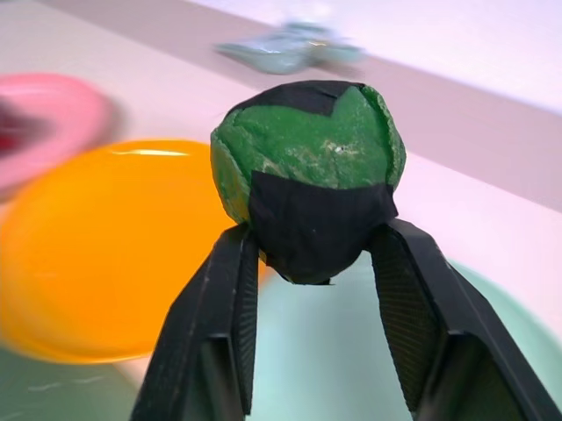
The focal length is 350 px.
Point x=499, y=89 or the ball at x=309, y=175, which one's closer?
The ball at x=309, y=175
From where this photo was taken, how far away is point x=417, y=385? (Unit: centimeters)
6.8 centimeters
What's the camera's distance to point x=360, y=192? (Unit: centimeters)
8.0 centimeters
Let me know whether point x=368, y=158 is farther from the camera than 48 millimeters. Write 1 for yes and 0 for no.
1
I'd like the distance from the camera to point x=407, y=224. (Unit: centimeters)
8.1 centimeters
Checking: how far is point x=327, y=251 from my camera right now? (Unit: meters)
0.082 meters
